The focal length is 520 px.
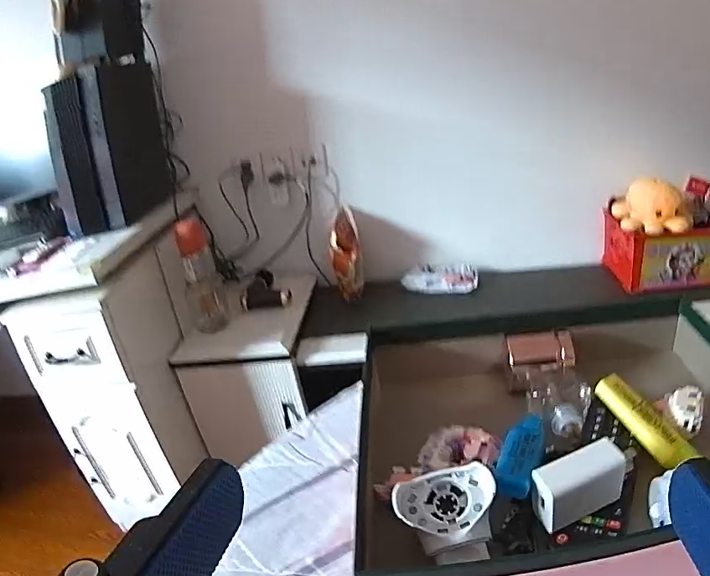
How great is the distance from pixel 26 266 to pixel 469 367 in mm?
972

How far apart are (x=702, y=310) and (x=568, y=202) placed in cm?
45.5

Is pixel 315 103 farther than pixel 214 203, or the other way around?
pixel 214 203

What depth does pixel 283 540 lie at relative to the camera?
0.966 ft

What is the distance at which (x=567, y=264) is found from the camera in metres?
1.33

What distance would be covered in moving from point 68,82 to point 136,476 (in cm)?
87.6

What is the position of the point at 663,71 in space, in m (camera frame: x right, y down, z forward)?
(0.780, -0.591, 1.096)

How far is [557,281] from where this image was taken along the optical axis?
123.8 cm

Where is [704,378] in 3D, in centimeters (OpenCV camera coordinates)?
(27.9, 7.2, 34.3)

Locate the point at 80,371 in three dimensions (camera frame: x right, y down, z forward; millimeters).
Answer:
(-577, 160, 952)

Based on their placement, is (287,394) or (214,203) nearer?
(287,394)

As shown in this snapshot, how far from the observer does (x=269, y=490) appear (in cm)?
33.8

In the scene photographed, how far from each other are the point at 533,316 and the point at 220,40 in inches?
44.82

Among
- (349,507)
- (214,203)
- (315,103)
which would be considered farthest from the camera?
(214,203)

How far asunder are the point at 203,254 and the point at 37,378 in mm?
474

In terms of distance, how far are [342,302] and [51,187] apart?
2.831 ft

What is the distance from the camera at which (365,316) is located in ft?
3.99

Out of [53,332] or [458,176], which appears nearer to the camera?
[53,332]

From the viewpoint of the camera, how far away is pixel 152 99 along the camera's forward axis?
3.797 feet

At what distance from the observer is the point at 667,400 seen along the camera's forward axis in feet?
1.03

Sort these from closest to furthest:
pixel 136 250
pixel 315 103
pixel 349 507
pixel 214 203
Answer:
pixel 349 507 → pixel 136 250 → pixel 315 103 → pixel 214 203

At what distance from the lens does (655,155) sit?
118.5cm

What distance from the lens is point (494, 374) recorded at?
0.41 meters
